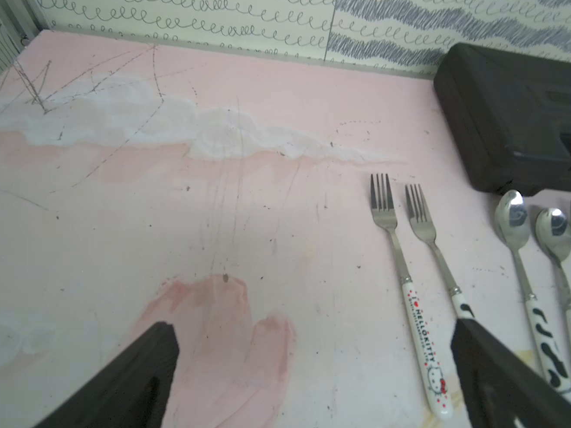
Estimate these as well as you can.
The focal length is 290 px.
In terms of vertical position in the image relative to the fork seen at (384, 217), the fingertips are further down.
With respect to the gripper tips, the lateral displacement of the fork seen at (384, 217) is 7cm to the right.
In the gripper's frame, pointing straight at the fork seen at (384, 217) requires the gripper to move down.
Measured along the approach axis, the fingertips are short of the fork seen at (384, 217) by 18cm.
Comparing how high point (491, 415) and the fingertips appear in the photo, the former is lower.
